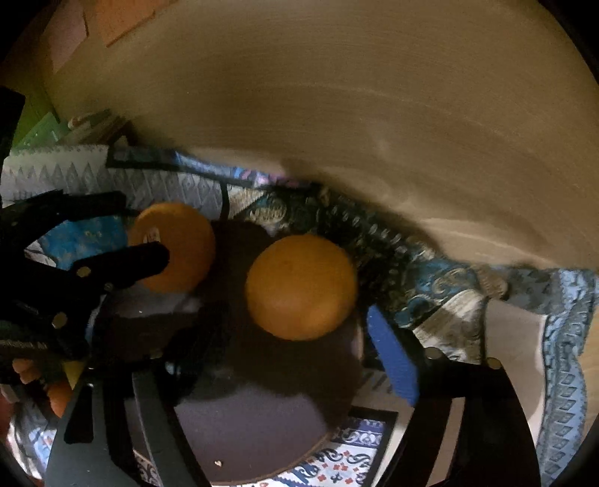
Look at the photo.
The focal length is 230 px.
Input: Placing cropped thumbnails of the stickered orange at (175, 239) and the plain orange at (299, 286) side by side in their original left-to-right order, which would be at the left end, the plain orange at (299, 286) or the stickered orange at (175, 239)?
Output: The stickered orange.
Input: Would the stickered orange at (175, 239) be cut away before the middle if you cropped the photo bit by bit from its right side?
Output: No.
